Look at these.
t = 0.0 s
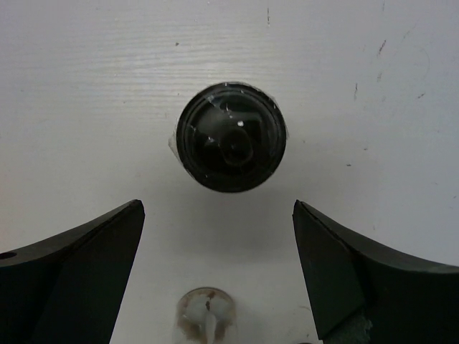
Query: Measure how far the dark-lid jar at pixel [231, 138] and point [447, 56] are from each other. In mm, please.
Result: about 262 millimetres
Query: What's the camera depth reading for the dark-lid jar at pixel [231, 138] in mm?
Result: about 116 millimetres
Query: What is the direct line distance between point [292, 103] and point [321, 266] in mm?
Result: about 184 millimetres
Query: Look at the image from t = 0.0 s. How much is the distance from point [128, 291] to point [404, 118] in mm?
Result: about 325 millimetres
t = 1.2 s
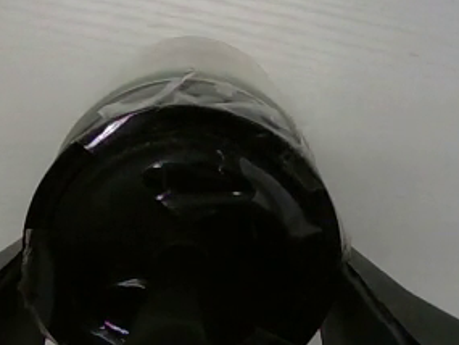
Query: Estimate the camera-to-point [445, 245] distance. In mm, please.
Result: about 299 millimetres
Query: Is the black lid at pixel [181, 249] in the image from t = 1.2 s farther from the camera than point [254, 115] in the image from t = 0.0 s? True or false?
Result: false
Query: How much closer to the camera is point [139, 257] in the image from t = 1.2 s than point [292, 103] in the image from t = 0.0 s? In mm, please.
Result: 145 millimetres
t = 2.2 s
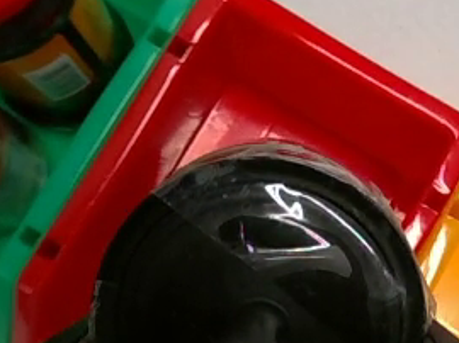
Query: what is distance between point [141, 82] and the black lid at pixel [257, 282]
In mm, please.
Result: about 158 millimetres
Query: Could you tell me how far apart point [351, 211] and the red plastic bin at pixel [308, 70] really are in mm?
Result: about 162 millimetres
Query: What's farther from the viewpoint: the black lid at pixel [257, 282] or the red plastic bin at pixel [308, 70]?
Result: the red plastic bin
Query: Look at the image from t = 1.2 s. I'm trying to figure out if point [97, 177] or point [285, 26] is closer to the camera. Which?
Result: point [97, 177]
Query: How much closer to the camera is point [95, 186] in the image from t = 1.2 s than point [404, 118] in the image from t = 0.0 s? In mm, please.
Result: 152 millimetres
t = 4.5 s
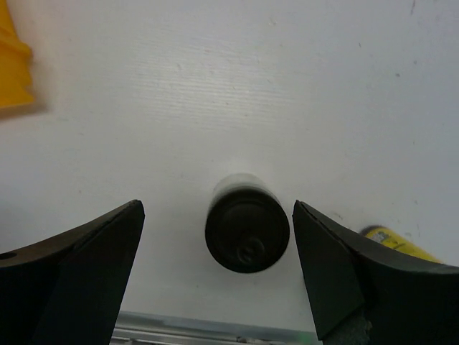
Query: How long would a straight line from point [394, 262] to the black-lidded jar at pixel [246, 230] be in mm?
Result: about 129 millimetres
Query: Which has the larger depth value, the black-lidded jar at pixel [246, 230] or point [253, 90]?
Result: point [253, 90]
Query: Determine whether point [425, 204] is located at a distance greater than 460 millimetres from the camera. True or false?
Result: false
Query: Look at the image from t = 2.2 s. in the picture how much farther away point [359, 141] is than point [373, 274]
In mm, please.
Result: about 191 millimetres
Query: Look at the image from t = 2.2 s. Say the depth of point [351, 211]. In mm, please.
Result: about 115 millimetres
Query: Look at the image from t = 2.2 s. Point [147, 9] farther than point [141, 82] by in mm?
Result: about 41 millimetres
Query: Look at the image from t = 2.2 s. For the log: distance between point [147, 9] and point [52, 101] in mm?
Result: about 56 millimetres
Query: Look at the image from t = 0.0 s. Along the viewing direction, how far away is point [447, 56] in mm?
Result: about 256 millimetres
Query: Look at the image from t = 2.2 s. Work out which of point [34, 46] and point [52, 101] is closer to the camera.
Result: point [34, 46]
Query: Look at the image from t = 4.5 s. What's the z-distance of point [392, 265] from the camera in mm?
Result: about 69 millimetres
